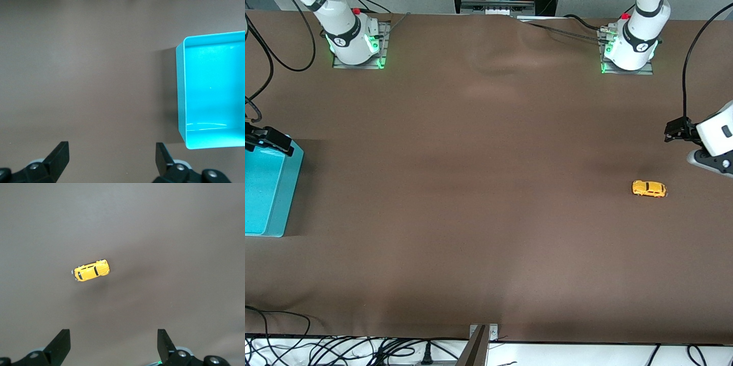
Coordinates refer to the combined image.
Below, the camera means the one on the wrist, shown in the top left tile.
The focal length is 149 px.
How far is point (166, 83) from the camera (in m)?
0.507
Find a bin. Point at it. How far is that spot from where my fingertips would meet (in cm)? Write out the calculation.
Where the fingertips would meet: pixel (113, 146), depth ≈ 16.4 cm
Bin: pixel (180, 95), depth ≈ 46.8 cm
Forward = object depth − fingertip depth = 46.8 − 16.4 = 30.4 cm
Right of the fingertips ≈ 19.3 cm
Down from the fingertips ≈ -4.9 cm
Straight-line distance = √(forward² + right² + down²) = √(30.4² + 19.3² + (-4.9)²) = 36.3 cm
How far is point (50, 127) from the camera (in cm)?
55.4
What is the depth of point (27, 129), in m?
0.560
